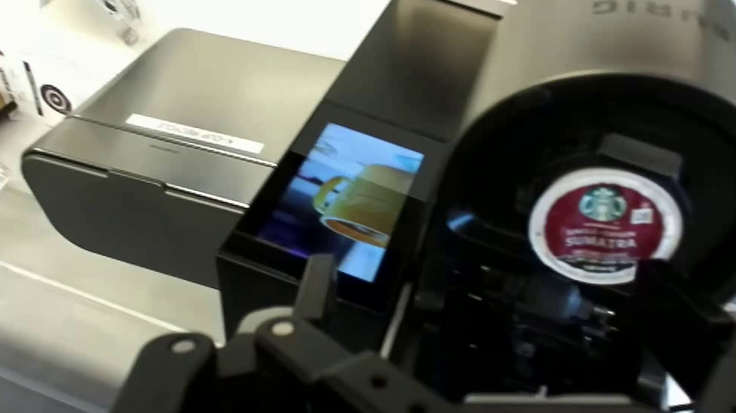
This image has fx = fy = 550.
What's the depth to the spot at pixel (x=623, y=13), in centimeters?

around 19.2 cm

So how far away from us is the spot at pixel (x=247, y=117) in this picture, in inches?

around 18.9 in

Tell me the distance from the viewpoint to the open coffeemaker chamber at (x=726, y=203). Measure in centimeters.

around 18.9 cm

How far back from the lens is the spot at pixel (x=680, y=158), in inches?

around 7.1 in

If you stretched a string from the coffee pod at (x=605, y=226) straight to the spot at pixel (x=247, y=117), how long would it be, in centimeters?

around 35.1 cm

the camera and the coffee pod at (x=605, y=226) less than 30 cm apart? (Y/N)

Y

